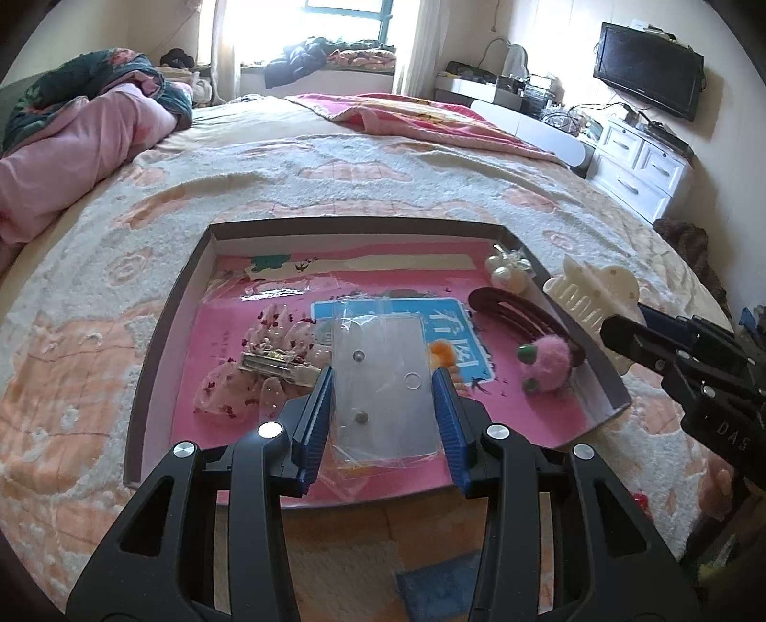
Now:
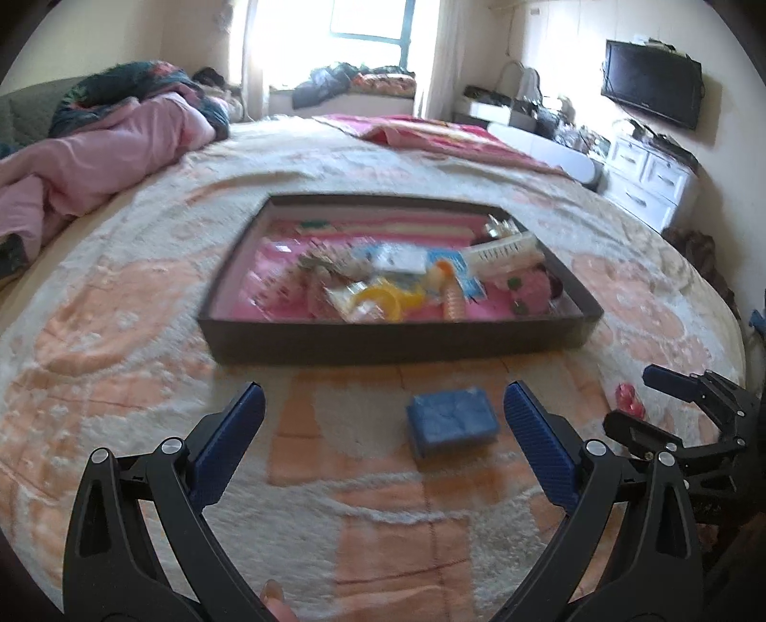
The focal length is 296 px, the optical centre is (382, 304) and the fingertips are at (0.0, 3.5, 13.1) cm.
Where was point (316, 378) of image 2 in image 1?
[285, 534]
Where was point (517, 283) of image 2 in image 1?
[531, 355]
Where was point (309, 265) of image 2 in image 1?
[253, 369]
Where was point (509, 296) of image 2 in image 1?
[520, 372]
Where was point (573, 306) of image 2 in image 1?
[598, 387]
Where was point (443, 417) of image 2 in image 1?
[439, 599]
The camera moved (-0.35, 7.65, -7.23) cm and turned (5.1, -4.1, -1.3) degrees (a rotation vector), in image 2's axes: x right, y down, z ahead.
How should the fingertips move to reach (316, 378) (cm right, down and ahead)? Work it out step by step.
Same point in image 1: (285, 534)
Lens distortion: too large to triangulate
Estimated depth: about 17.3 cm
Right of the camera: about -4.0 cm
Down from the camera: about 4.5 cm
Offset = (right, down, depth) - fingertips = (-4.0, 4.5, 17.3) - (0.0, 3.5, 13.1) = (-4.0, 1.0, 4.2) cm
Is that point where the fingertips would close? no
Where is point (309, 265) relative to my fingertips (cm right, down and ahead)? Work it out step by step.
Same point in image 1: (253, 369)
Lens distortion: small
With the camera's turn undone = (253, 369) rotated by (-5.1, 4.1, 1.3) degrees = (273, 392)
Disparity in y = 392 - 265 = 127 px
Pixels from centre = 392 - 304 = 88 px
Depth = (focal length * move down - pixels from centre * move ahead) / disparity = (296 * 7.65 - 88 * (-7.23)) / 127 = (2264.4 - (-636.24)) / 127 = 2900.64 / 127 = 22.8 cm
Right of the camera: about -5.8 cm
Down from the camera: about -3.1 cm
Offset = (right, down, depth) - fingertips = (-5.8, -3.1, 22.8) - (0.0, 3.5, 13.1) = (-5.8, -6.6, 9.7) cm
Is that point where the fingertips would close? no
